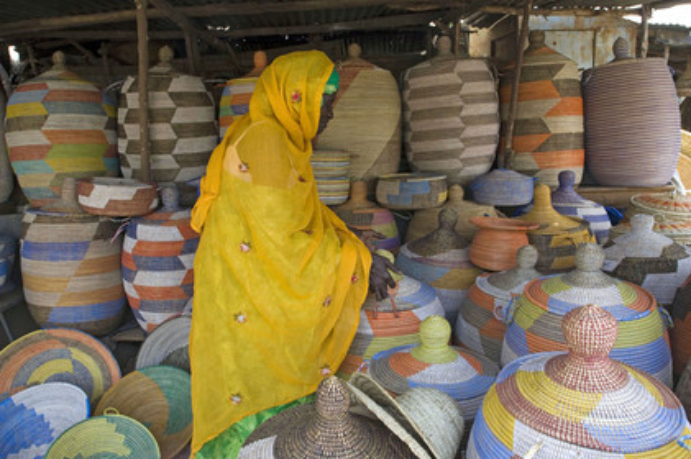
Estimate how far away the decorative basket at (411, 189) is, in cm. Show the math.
Endpoints: (375, 191), (447, 191)
Actual size ≈ 32.6 cm
Size in pixels = 447 - 375 = 72 px
Focal length ≈ 480 px
Distance from the camera = focal length · actual size / size in pixels = 480 · 32.6 / 72 = 217.3 cm
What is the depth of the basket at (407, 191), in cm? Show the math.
Endpoints: (375, 191), (447, 191)
Actual size ≈ 32.6 cm
Size in pixels = 447 - 375 = 72 px
Distance from the camera = focal length · actual size / size in pixels = 480 · 32.6 / 72 = 217.3 cm
